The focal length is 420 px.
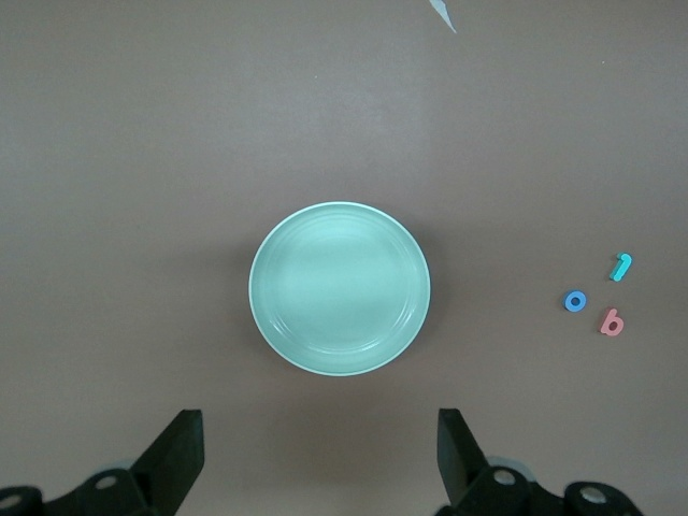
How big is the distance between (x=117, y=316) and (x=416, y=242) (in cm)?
35.4

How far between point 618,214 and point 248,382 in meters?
0.47

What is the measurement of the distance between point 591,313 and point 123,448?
59.7 centimetres

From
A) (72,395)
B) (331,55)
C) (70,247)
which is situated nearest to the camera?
(331,55)

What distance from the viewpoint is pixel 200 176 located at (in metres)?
0.45

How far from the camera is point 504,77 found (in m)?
0.44

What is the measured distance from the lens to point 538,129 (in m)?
0.45

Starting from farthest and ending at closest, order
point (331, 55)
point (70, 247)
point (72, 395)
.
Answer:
point (72, 395) > point (70, 247) > point (331, 55)

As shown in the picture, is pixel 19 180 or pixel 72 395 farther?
pixel 72 395

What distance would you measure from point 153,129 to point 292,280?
8.57 inches

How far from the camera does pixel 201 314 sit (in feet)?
1.58

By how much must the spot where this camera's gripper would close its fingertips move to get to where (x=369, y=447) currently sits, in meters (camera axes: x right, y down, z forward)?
(0.038, 0.172, 0.360)

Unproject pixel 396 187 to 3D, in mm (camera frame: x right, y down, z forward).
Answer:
(53, -82, 457)

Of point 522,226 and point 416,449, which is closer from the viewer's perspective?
point 522,226

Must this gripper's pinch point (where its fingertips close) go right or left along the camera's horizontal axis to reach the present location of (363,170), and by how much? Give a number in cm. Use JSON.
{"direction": "right", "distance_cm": 2.8}

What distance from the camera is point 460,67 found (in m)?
0.43

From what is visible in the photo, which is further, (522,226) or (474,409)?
(474,409)

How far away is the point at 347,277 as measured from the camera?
47.3 cm

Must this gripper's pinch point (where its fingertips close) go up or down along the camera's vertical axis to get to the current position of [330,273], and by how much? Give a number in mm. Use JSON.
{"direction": "up", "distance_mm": 50}

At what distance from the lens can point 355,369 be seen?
1.569 feet

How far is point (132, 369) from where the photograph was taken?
0.49 metres

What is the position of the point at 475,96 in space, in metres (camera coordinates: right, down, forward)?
(0.136, -0.176, 0.439)

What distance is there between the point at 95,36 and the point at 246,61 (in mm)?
153

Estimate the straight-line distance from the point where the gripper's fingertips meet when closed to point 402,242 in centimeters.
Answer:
31.0

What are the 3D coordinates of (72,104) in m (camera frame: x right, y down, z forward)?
(-0.286, -0.164, 0.429)

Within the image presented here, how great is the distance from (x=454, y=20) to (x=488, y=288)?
0.951 ft

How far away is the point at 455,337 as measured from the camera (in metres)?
0.50
